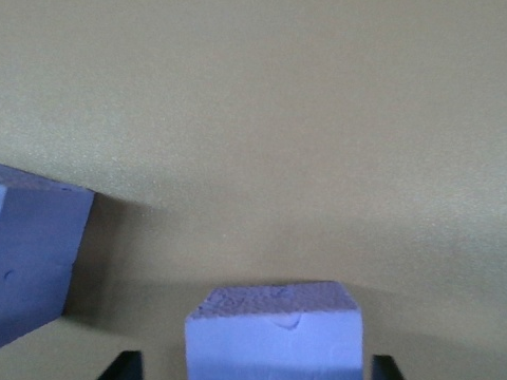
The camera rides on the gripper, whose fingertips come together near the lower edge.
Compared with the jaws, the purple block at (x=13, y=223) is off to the left.
